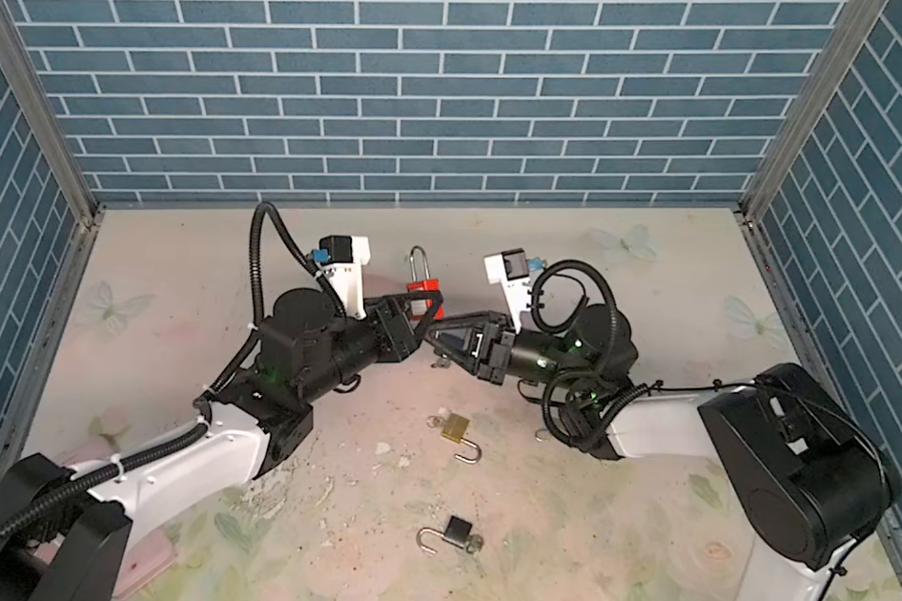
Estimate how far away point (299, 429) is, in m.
0.66
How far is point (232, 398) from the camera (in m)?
0.65
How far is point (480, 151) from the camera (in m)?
1.19
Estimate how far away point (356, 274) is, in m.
0.74
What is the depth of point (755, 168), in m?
1.22
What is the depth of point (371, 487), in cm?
91.6
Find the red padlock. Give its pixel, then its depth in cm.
(427, 286), 79.4 cm
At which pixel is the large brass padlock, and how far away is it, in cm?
(455, 424), 96.1 cm
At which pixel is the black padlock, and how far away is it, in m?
(461, 532), 0.868 m
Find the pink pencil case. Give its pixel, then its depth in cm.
(155, 551), 82.9 cm
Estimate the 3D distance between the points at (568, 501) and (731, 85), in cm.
68.4
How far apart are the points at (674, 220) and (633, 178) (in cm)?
10.5
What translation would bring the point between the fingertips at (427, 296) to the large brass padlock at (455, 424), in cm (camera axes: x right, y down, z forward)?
4.5, 18.1, 14.5
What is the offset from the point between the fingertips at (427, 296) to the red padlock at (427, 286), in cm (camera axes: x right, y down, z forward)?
-0.1, -1.2, -2.2
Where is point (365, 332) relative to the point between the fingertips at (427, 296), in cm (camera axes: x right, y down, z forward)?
-6.9, 3.5, -8.0
